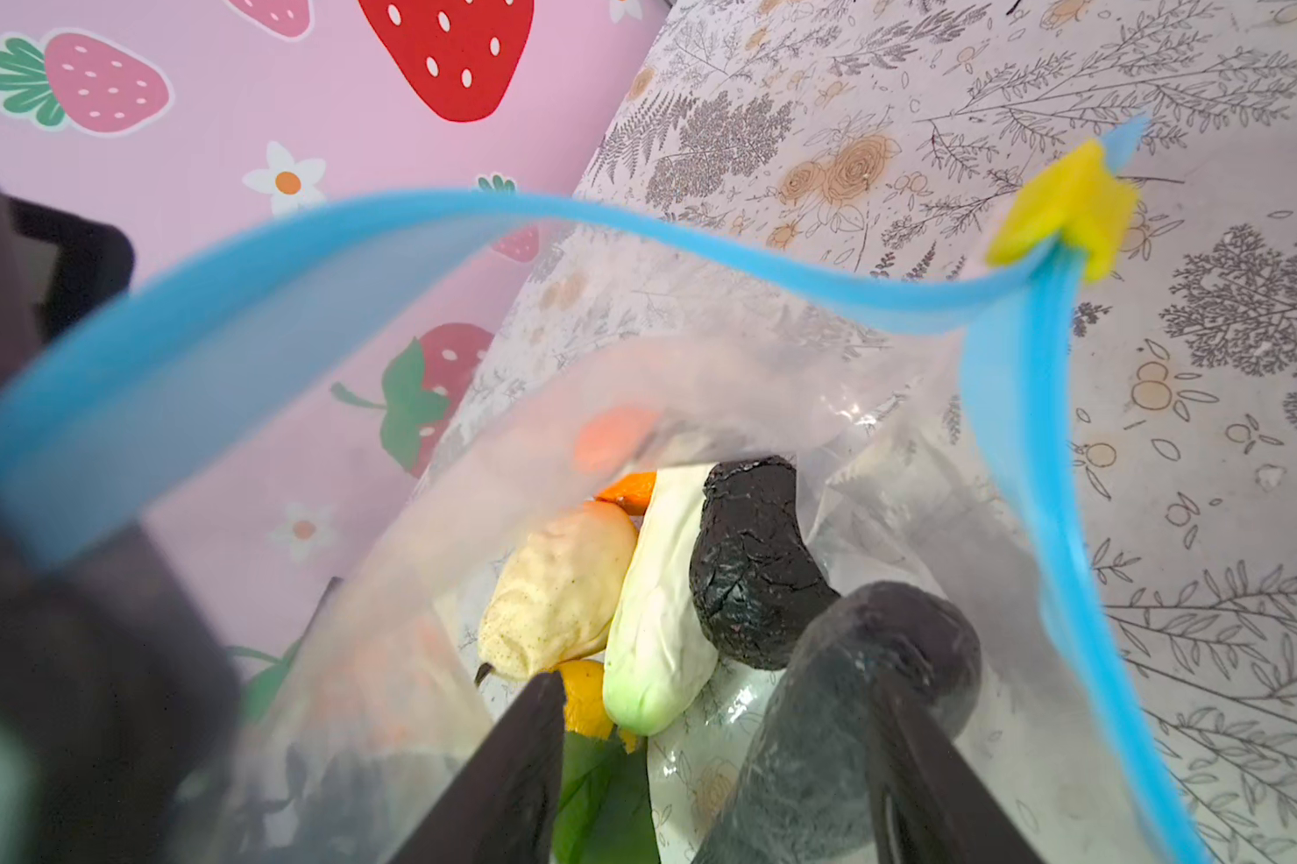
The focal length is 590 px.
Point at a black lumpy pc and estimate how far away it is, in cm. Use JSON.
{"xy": [747, 570], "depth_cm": 20.8}
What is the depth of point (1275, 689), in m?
0.151
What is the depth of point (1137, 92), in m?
0.244
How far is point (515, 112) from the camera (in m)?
0.639
